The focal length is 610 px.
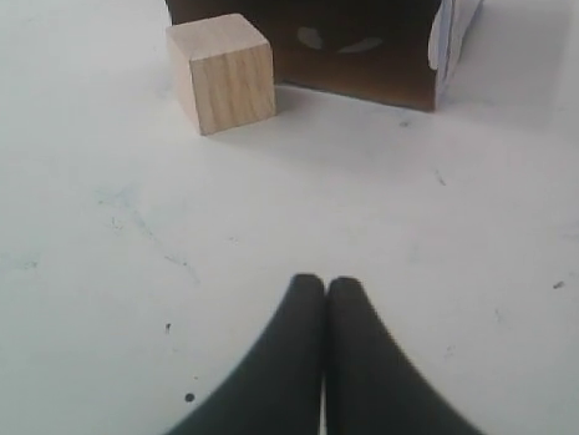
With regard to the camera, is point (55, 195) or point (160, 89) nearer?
point (55, 195)

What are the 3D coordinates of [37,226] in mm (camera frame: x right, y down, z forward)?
(-150, 4, 381)

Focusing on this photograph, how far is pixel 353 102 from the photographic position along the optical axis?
476mm

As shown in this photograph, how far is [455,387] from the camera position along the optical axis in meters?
0.29

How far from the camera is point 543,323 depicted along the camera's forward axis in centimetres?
31.1

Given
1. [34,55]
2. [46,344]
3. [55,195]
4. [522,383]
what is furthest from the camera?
[34,55]

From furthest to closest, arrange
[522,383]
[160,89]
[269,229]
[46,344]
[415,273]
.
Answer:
[160,89]
[269,229]
[415,273]
[46,344]
[522,383]

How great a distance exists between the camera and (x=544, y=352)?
0.30m

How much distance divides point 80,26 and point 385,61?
321mm

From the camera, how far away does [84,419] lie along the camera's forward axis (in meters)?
0.28

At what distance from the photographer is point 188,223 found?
0.38 meters

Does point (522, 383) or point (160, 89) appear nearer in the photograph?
point (522, 383)

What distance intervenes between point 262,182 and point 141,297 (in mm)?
112

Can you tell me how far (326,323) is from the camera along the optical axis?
0.323 feet

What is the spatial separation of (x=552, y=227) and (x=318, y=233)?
14.0 cm

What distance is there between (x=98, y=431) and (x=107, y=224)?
0.443ft

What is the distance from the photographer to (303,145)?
0.43m

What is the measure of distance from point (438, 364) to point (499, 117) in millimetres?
229

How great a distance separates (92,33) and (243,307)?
380 millimetres

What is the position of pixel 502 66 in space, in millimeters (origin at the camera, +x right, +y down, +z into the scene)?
(183, -129, 511)

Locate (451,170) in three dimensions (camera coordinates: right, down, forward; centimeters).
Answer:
(10.9, -3.2, 40.7)

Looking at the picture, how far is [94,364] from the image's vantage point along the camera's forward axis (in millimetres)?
306

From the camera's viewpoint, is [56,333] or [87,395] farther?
[56,333]
